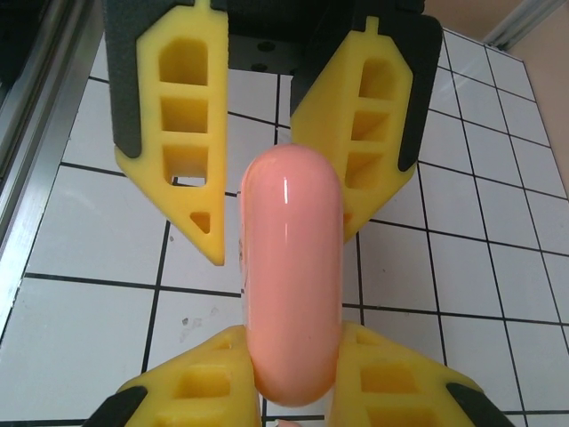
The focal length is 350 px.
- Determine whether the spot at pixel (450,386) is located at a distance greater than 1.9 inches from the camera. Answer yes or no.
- yes
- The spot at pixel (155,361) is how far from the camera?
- 27.7 centimeters
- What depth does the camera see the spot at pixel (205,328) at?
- 29.9 centimeters
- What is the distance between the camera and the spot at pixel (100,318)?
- 27.5 centimeters
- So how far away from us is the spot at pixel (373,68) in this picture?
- 9.3 centimeters
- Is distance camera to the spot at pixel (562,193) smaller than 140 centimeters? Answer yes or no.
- yes
